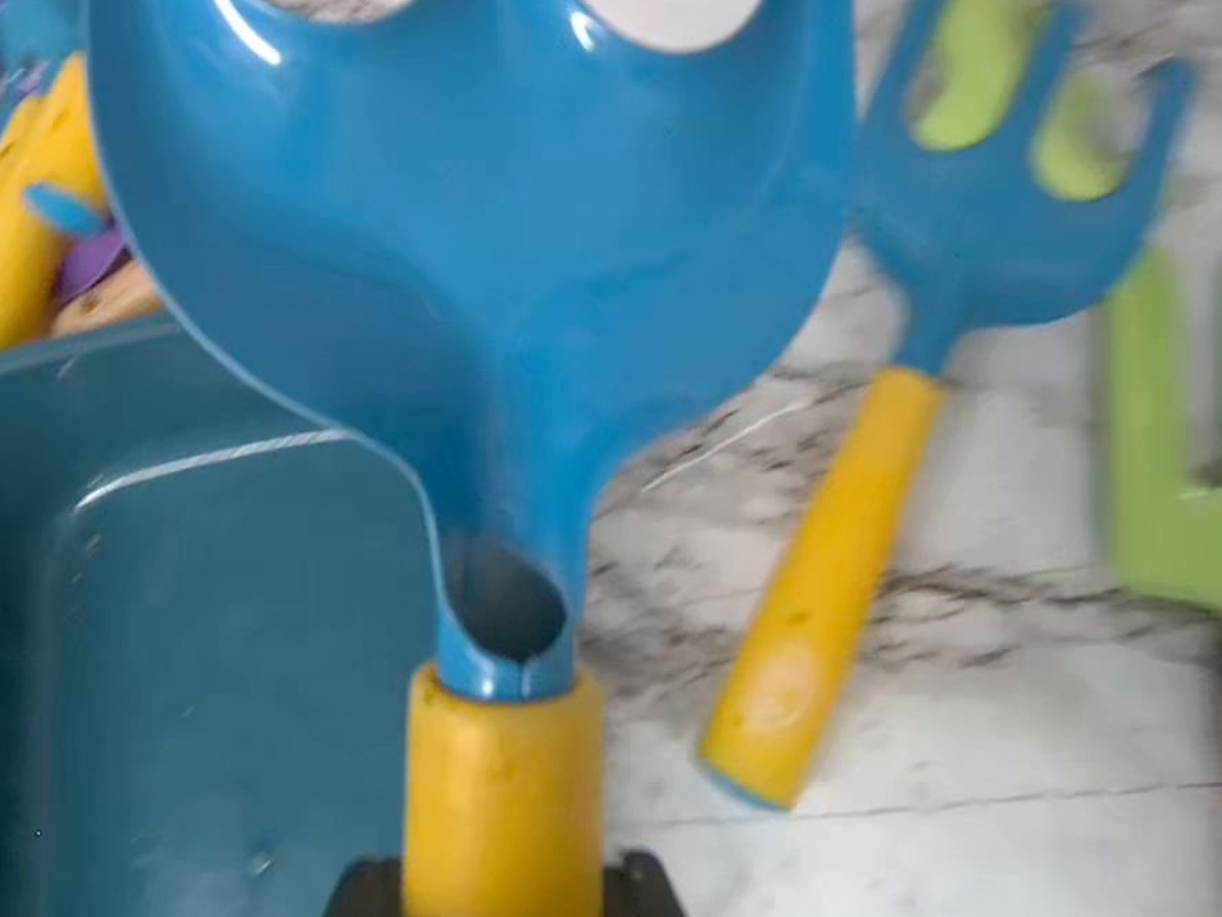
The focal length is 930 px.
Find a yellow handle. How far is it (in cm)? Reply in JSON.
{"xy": [803, 638], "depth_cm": 21.7}
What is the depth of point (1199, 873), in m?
0.211
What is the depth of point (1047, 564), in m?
0.235
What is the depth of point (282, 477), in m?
0.283
